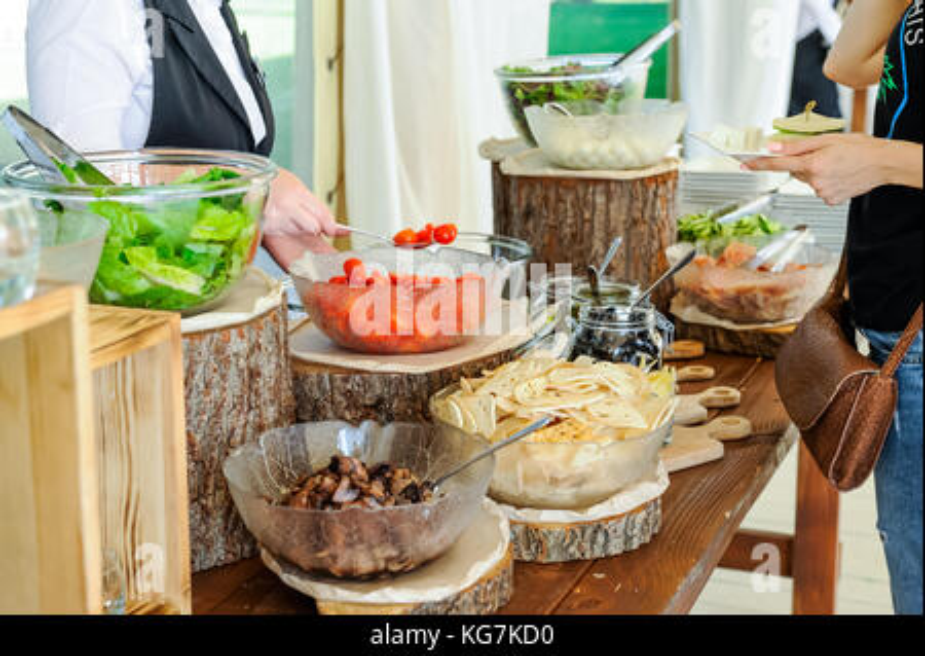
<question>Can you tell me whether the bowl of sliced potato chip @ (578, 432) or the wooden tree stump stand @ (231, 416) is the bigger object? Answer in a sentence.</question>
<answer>Of the bowl of sliced potato chip @ (578, 432) and the wooden tree stump stand @ (231, 416), the one you would call bigger is the wooden tree stump stand.</answer>
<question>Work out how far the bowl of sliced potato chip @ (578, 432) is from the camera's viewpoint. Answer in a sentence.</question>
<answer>Relative to the camera, the bowl of sliced potato chip @ (578, 432) sits at a depth of 1.92 meters.</answer>
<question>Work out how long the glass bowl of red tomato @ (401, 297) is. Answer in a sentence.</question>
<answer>Measured end to end, the glass bowl of red tomato @ (401, 297) is approximately 0.23 meters.</answer>
